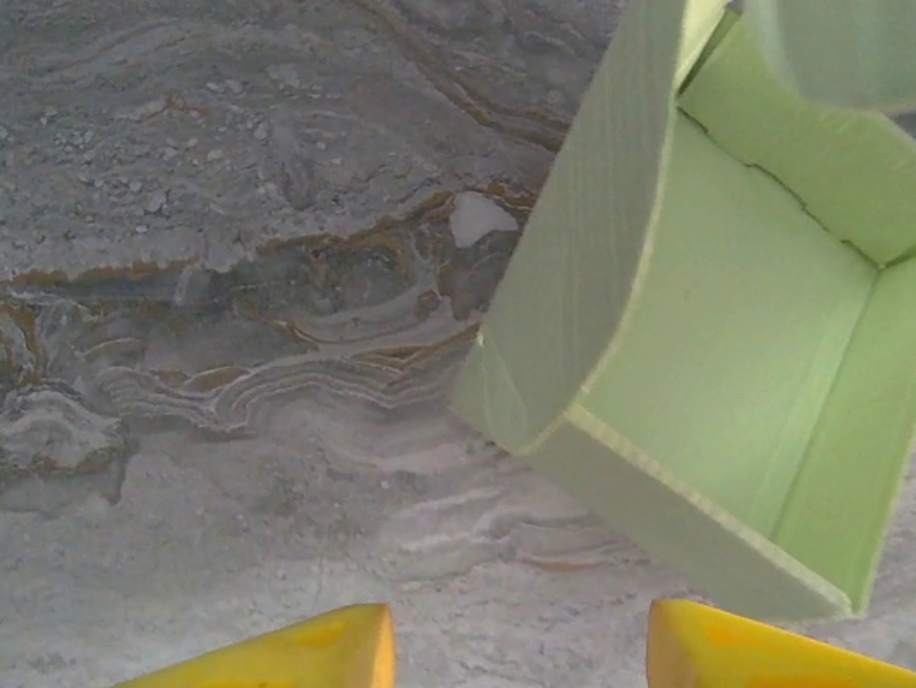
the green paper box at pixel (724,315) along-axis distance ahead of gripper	151 millimetres.
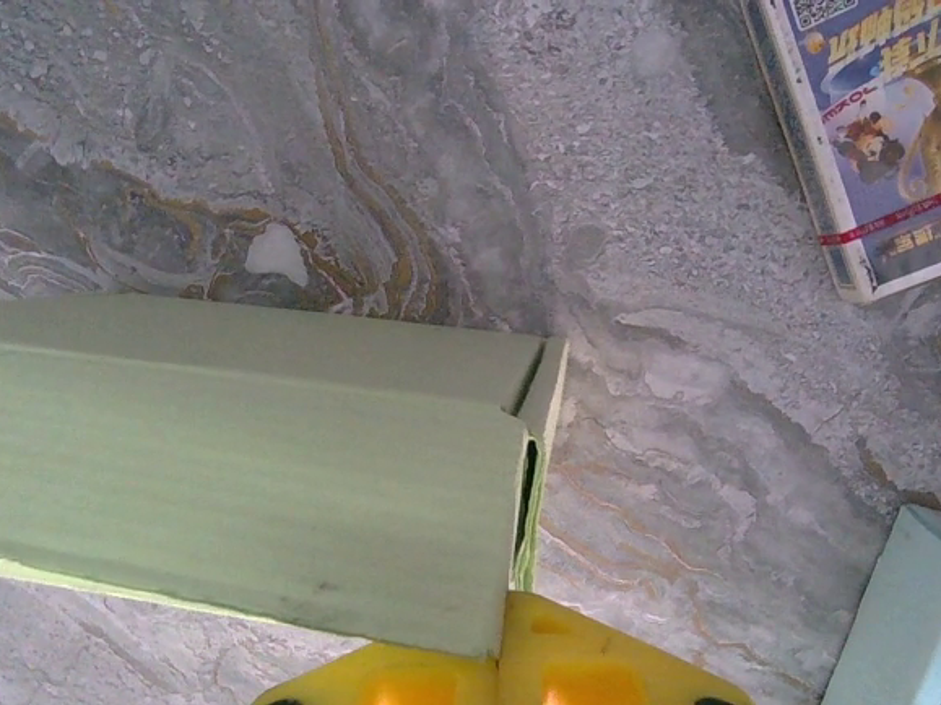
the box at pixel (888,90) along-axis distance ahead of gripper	99 millimetres.
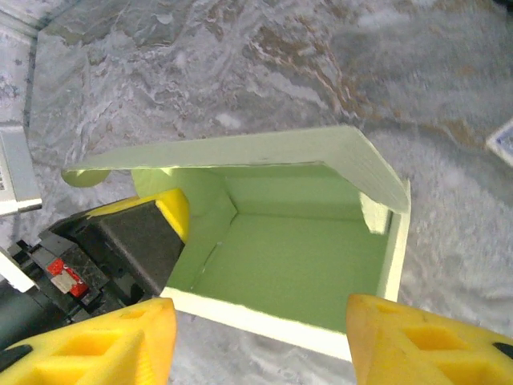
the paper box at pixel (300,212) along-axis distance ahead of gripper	147 millimetres.
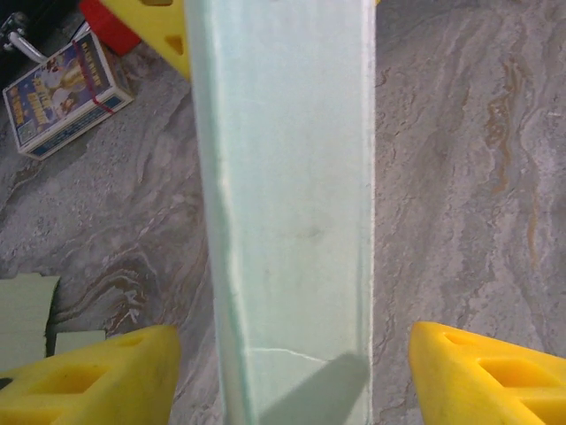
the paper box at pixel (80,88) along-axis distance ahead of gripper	184 millimetres.
